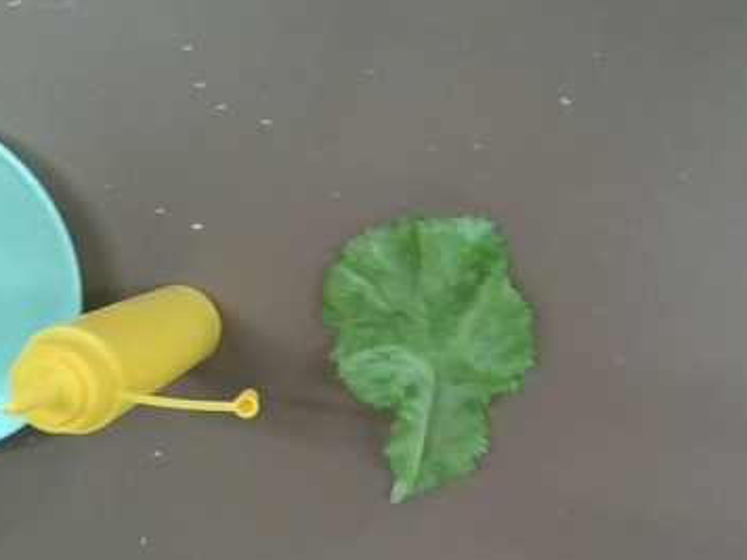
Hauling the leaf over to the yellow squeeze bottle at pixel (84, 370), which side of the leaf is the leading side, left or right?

left

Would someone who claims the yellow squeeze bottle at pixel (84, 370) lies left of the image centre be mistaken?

no

